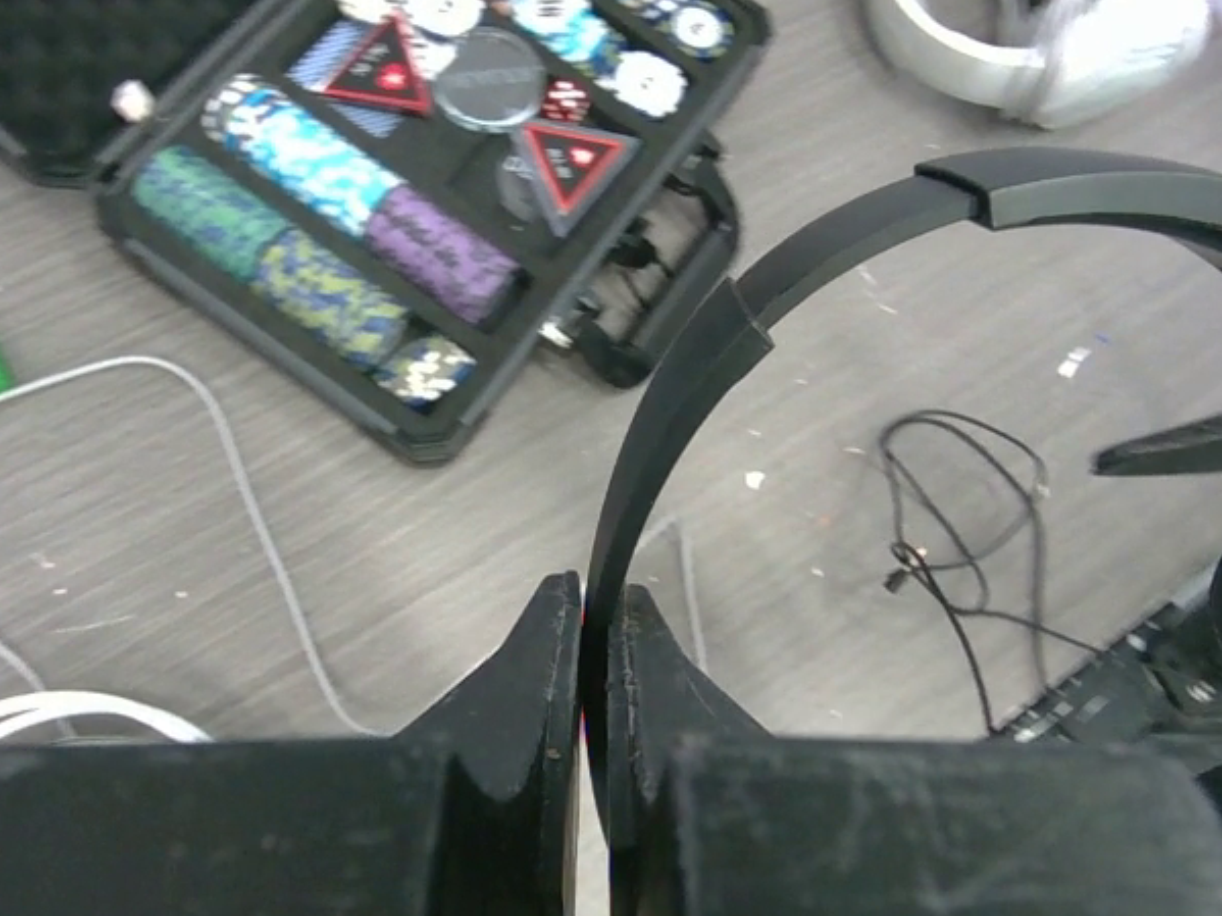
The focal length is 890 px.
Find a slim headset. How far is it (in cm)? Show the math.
Pixel: (1094, 47)
Edge pixels: (888, 60), (1194, 60)
Apparent span = 1194 - 888 = 306 px
Real span ≈ 18.5 cm
Distance = focal length * real span / apparent span = 890 * 18.5 / 306 = 53.8 cm
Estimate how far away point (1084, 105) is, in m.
0.552
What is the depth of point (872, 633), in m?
0.497
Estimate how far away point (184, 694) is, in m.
0.427
